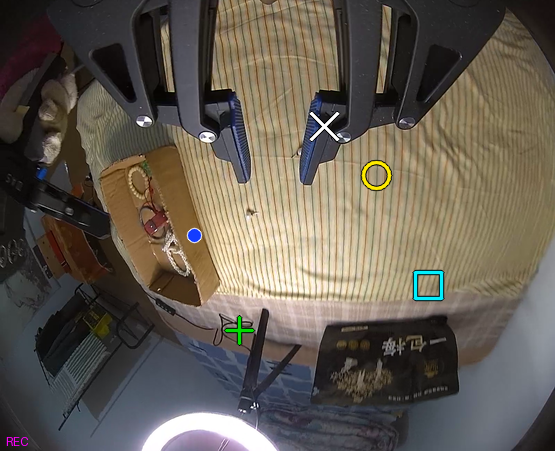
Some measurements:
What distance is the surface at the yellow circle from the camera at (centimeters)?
The surface at the yellow circle sits about 20.7 centimeters away.
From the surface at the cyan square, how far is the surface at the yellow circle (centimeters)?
Just about 18.0 centimeters.
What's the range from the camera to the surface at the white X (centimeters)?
Estimated at 7.3 centimeters.
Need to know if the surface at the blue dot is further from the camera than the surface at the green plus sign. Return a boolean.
false
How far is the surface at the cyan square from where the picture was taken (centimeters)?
It's about 24.3 centimeters away.
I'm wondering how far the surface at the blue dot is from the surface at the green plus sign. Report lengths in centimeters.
Around 28.0 centimeters.
